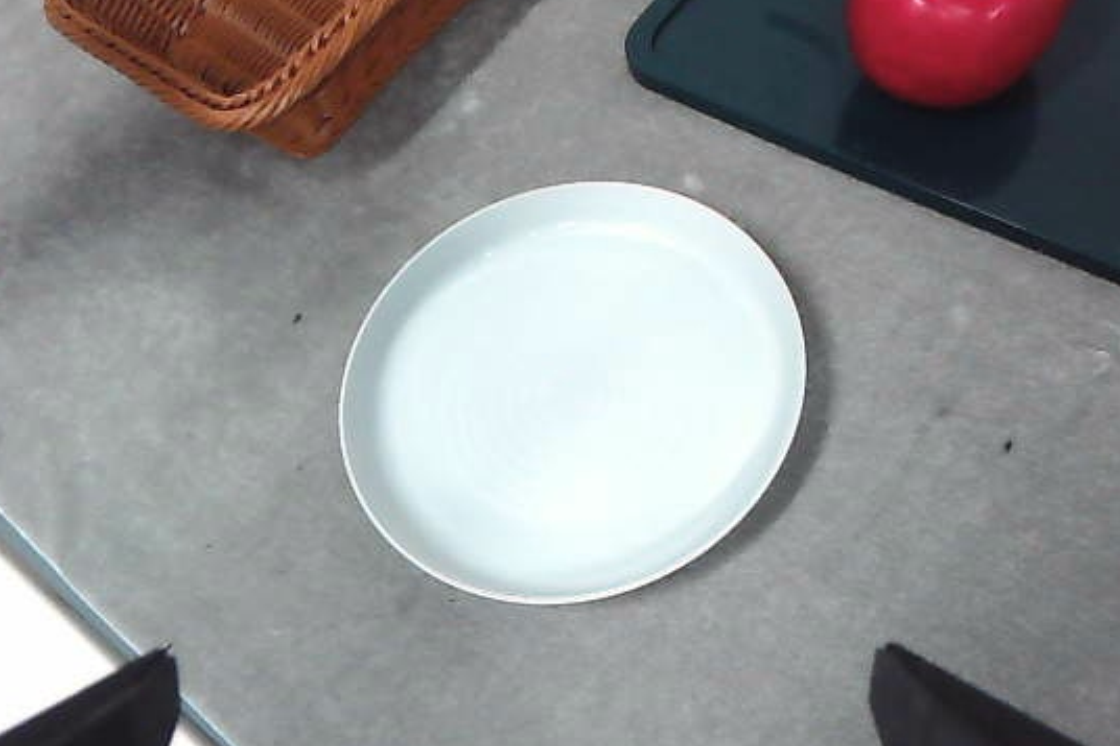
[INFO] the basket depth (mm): 415
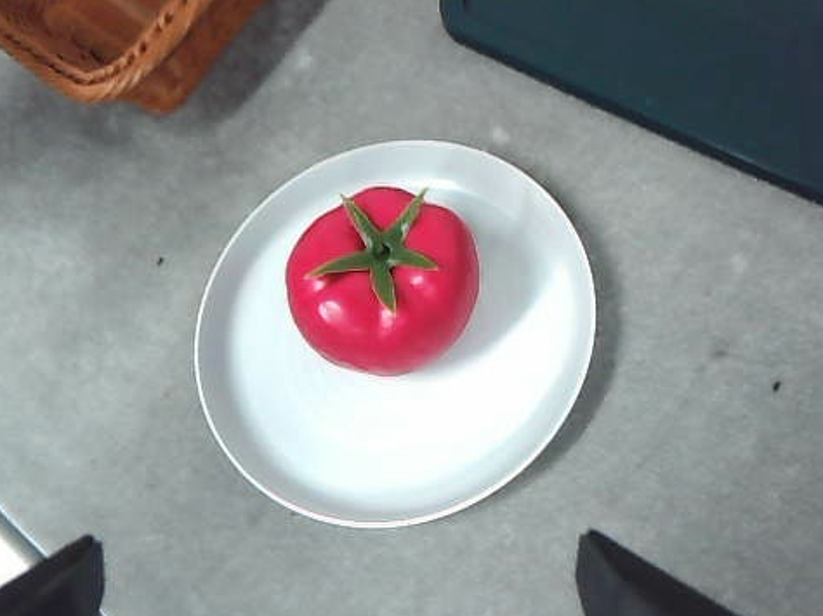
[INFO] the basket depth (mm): 484
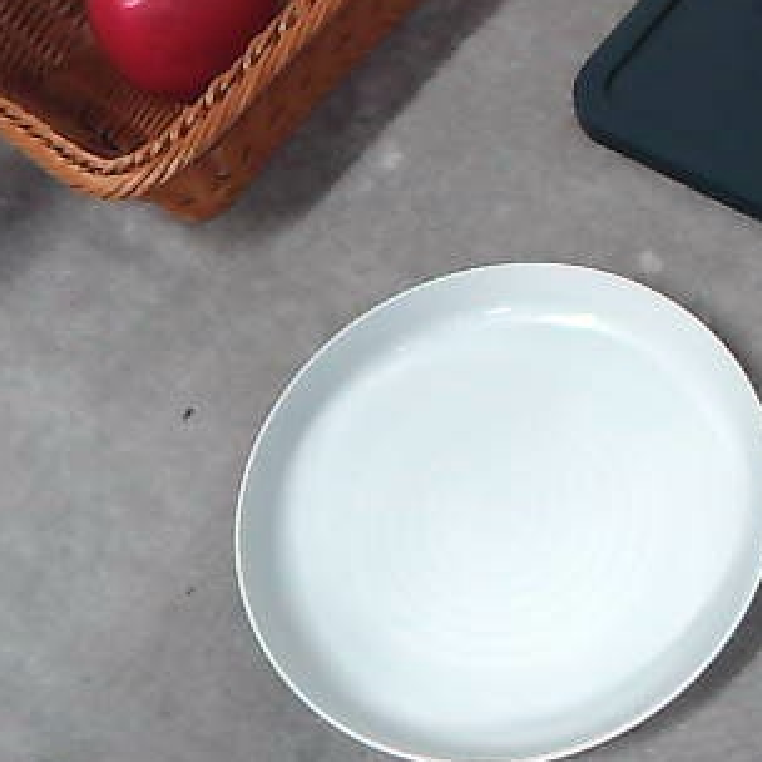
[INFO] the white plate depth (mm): 392
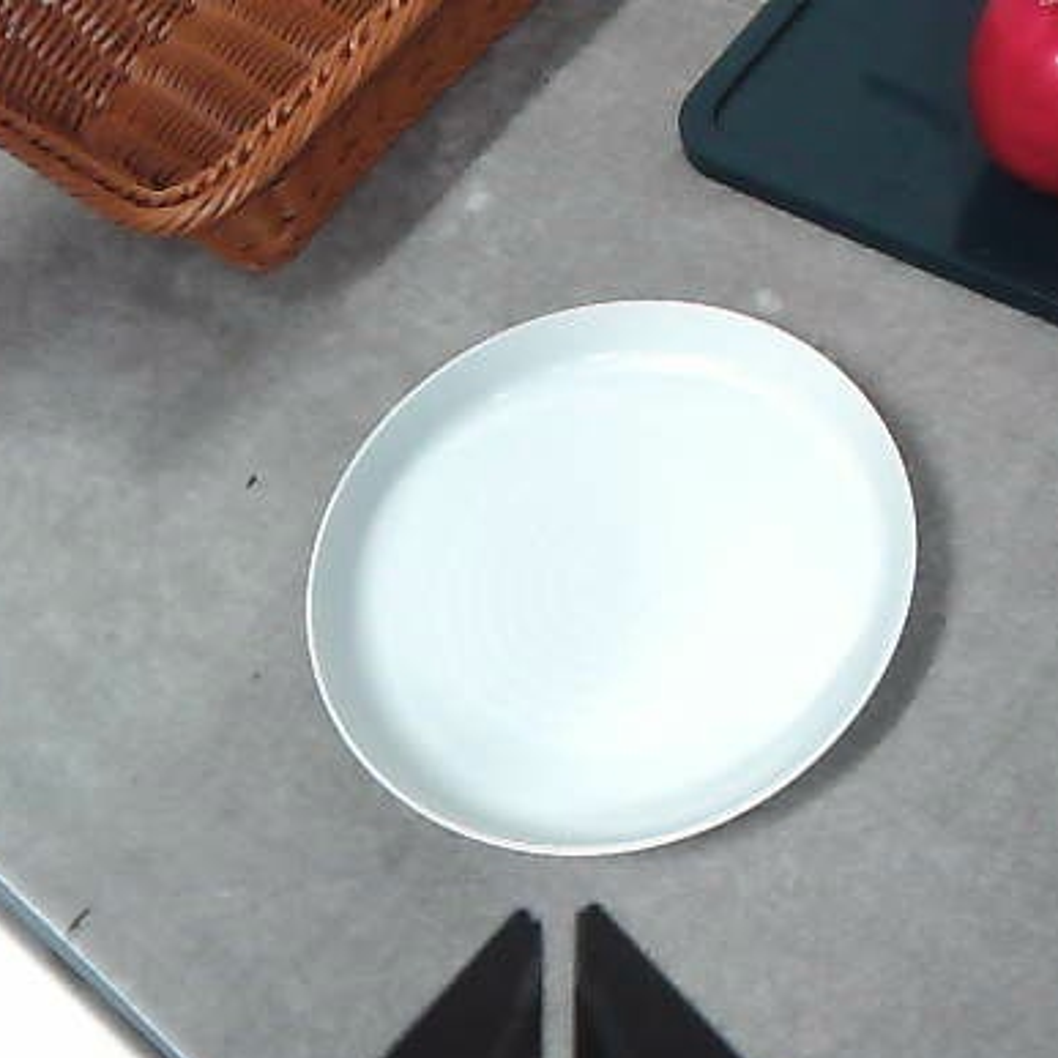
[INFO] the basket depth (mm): 510
